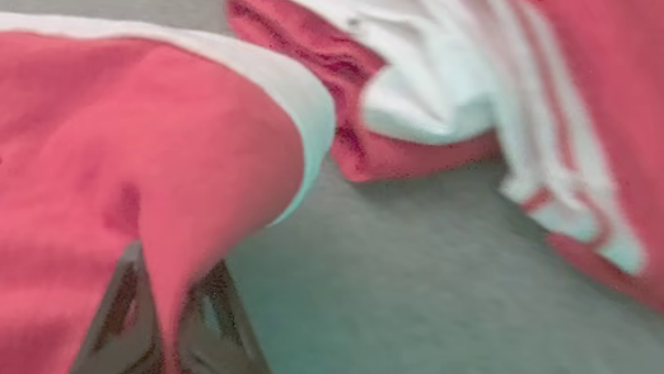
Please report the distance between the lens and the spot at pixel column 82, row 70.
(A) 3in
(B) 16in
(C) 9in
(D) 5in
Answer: (D)
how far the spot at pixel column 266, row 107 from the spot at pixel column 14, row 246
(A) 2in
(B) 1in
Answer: (A)
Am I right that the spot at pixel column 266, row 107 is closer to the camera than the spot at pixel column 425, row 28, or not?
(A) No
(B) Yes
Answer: (B)
